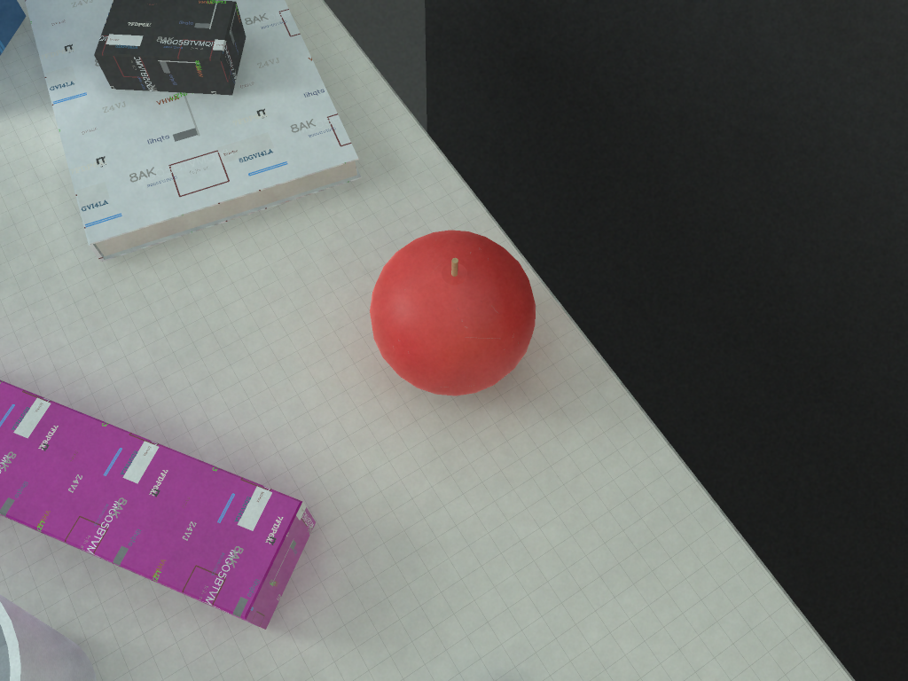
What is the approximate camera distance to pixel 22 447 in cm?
30.5

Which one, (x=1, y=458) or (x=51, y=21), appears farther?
(x=51, y=21)

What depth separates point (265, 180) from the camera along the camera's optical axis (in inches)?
15.39

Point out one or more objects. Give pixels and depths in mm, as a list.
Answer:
- box (172, 46): 396 mm

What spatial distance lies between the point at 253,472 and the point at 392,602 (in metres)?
0.084

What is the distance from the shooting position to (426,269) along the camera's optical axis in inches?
12.28

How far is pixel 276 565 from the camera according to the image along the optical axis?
29.3 cm

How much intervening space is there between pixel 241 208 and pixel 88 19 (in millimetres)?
157

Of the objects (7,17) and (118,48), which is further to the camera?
(7,17)

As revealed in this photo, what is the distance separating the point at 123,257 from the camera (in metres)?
0.388

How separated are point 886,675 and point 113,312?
758 millimetres

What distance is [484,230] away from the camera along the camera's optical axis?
400 mm

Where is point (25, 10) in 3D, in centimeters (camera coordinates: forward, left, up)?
(46.3, 26.0, 20.0)

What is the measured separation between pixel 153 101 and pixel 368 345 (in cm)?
18.3

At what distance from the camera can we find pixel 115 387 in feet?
1.172

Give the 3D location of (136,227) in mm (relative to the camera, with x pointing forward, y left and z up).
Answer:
(377, 157, 56)

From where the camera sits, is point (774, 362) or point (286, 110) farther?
point (774, 362)

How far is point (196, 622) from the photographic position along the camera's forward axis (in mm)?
313
